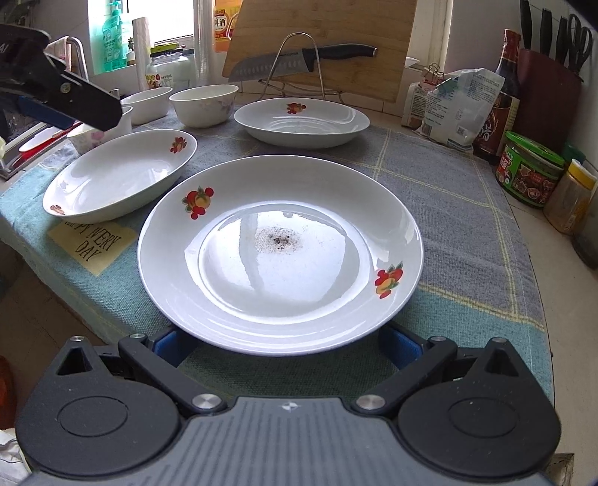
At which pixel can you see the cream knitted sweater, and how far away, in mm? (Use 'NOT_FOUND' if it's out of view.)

NOT_FOUND

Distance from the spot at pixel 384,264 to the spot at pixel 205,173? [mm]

154 mm.

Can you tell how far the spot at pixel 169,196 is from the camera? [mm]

190 mm.

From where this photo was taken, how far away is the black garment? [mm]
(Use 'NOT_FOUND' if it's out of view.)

NOT_FOUND

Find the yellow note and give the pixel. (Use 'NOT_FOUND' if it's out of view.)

91,245

